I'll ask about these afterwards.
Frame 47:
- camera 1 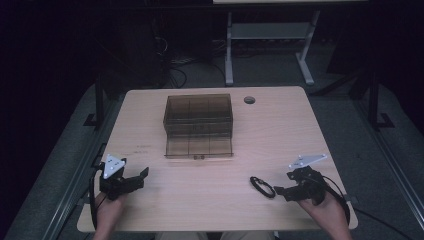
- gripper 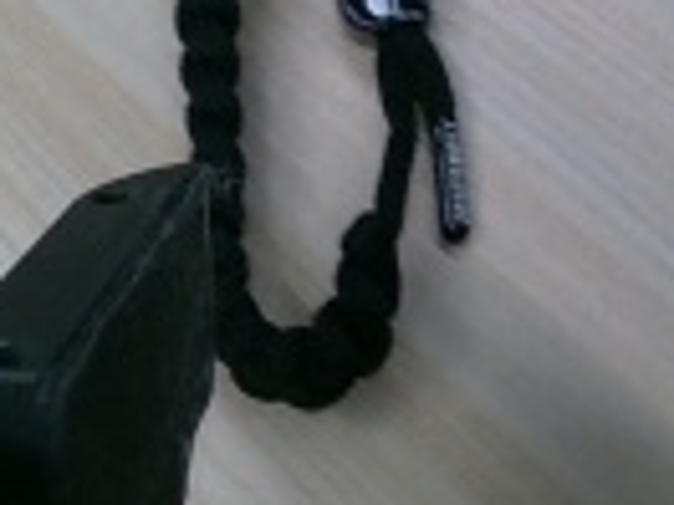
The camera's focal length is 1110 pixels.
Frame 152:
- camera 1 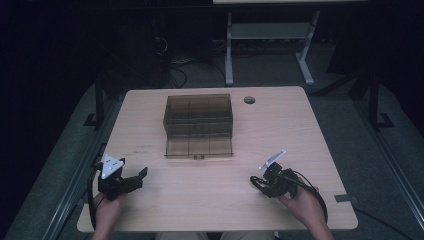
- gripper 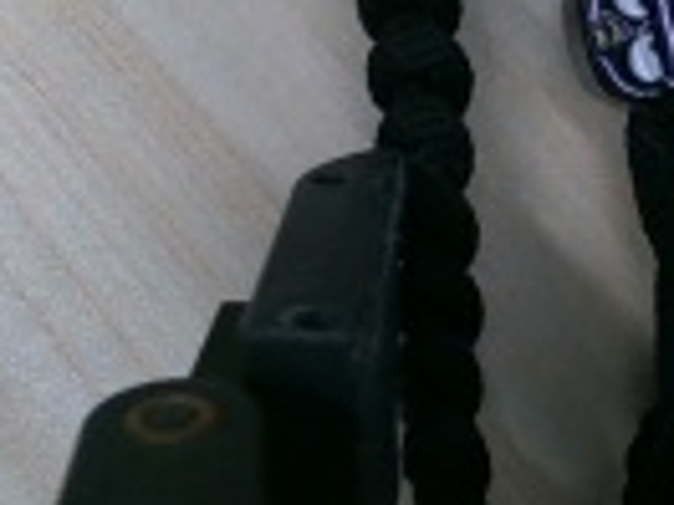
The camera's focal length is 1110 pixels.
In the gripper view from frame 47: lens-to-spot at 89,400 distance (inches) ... 2.9
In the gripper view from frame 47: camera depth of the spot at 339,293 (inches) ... 5.5
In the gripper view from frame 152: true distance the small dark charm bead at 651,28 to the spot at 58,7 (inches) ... 2.5
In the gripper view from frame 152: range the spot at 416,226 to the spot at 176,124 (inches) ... 1.5
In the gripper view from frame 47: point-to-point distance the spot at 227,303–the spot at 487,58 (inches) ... 2.1
